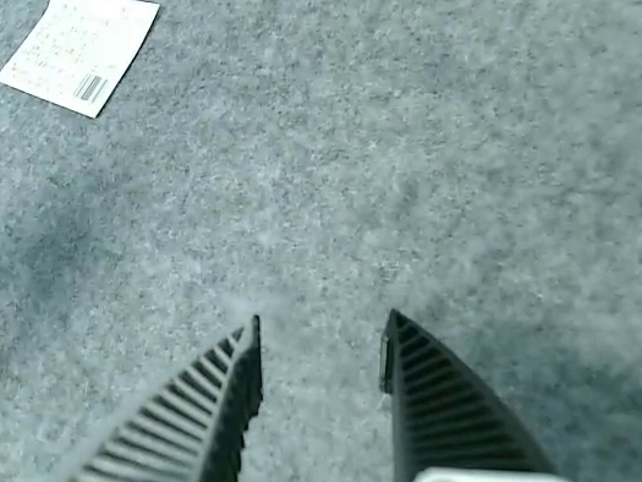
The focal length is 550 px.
Is the paper slip near (78, 48) in front of the grey carpet near (476, 129), as seen from the camera? True or false?
=> False
what depth is the spot at pixel (604, 263) at
[mm] Just the number.
=> 158
Find the distance between the spot at pixel (140, 115) and the camera. [mm] Just the number.
=> 250
